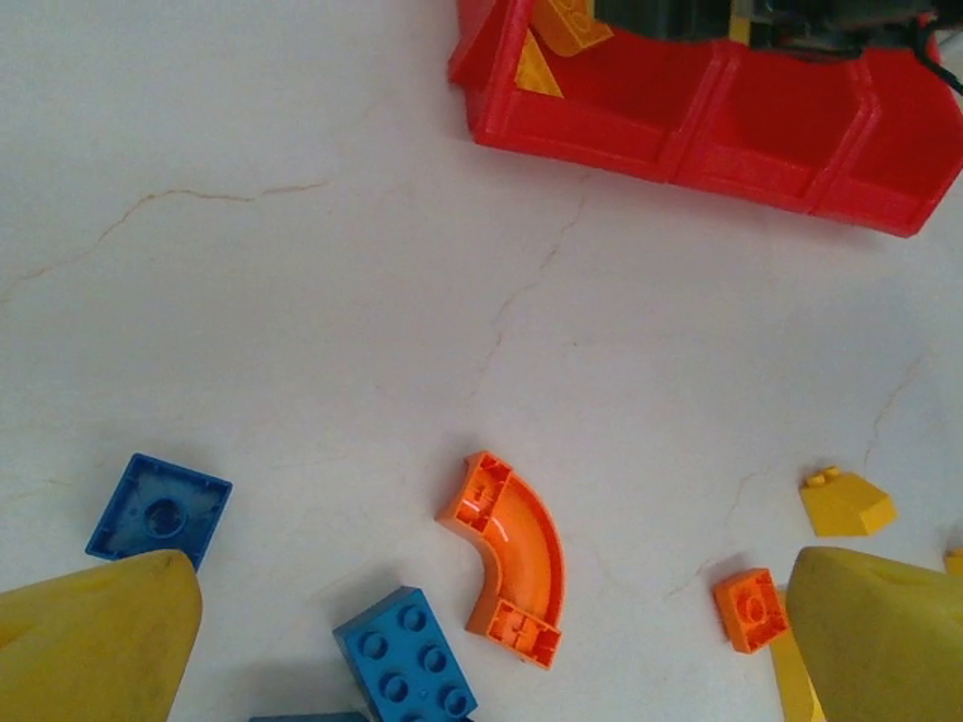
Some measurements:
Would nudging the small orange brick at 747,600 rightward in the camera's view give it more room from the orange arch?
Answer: Yes.
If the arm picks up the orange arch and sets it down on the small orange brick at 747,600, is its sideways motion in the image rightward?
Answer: Yes.
